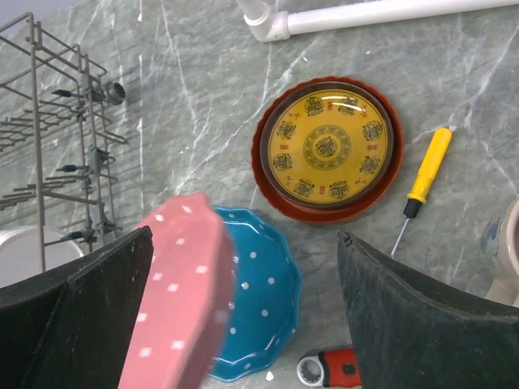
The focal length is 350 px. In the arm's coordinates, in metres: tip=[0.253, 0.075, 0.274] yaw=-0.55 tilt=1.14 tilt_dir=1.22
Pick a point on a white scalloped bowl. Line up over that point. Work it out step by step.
White scalloped bowl: pixel (2, 262)
Spot straight below the gripper: (345, 260)
Gap right in the image ~ -0.347 m
Gap up in the image ~ -0.005 m
Image right, in the arm's axes = (cos(yaw), sin(yaw)) = (cos(-0.55), sin(-0.55)) = (0.853, -0.523)
Image up, in the arm's axes = (-sin(yaw), cos(yaw)) = (0.523, 0.853)
Move = gap right * image right + gap up * image up = -0.347 * (0.853, -0.523) + (-0.005) * (0.523, 0.853) = (-0.299, 0.177) m
Goal = tip + move = (0.253, 0.075) + (-0.299, 0.177) = (-0.046, 0.252) m
Distance to move = sqrt((-0.299)**2 + 0.177**2) = 0.347 m
Lined up to begin with (within 0.02 m)? 0.347 >= 0.02, so no
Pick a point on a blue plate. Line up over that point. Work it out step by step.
Blue plate: pixel (262, 328)
Spot straight below the gripper: (345, 260)
Gap right in the image ~ -0.094 m
Gap up in the image ~ -0.074 m
Image right, in the arm's axes = (cos(yaw), sin(yaw)) = (cos(-0.55), sin(-0.55)) = (0.853, -0.523)
Image up, in the arm's axes = (-sin(yaw), cos(yaw)) = (0.523, 0.853)
Move = gap right * image right + gap up * image up = -0.094 * (0.853, -0.523) + (-0.074) * (0.523, 0.853) = (-0.119, -0.014) m
Goal = tip + move = (0.253, 0.075) + (-0.119, -0.014) = (0.134, 0.061) m
Distance to move = sqrt((-0.119)**2 + (-0.014)**2) = 0.120 m
Lined up to begin with (within 0.02 m)? 0.120 >= 0.02, so no
